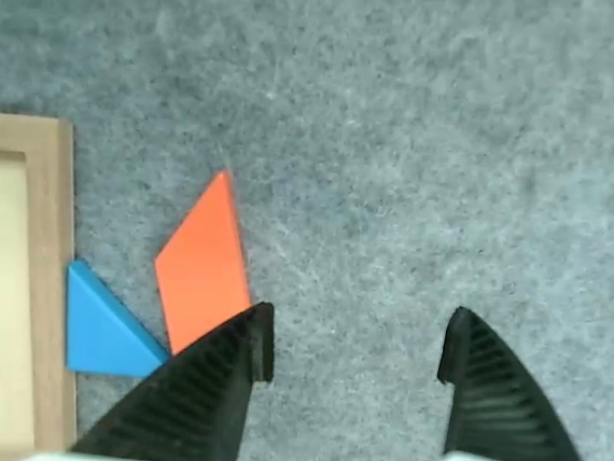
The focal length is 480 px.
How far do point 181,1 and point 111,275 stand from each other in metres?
0.086

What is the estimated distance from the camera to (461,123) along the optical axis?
0.146 meters

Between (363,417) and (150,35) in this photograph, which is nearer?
(150,35)

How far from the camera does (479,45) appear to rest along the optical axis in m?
0.143

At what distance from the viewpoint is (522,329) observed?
158mm

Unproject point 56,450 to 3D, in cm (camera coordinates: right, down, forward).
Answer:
(-8.1, 7.1, 15.8)

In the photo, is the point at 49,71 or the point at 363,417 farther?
the point at 363,417

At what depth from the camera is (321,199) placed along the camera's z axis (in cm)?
15.1

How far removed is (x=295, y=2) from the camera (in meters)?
0.140

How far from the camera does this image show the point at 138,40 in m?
0.142

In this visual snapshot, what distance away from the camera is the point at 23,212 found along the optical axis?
0.150 meters

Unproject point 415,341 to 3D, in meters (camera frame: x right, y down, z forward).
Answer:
(0.035, 0.036, 0.159)

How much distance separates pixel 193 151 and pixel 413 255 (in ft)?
0.248

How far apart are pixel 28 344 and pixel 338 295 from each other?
0.332ft

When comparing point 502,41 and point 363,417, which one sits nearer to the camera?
point 502,41

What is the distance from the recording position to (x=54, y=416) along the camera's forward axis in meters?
0.156

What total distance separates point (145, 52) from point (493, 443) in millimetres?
133

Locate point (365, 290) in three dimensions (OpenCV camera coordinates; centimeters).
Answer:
(1.9, 1.9, 15.6)

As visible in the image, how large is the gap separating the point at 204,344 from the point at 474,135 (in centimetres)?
10.0

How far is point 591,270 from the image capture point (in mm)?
155

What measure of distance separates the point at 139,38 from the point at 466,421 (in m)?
0.131
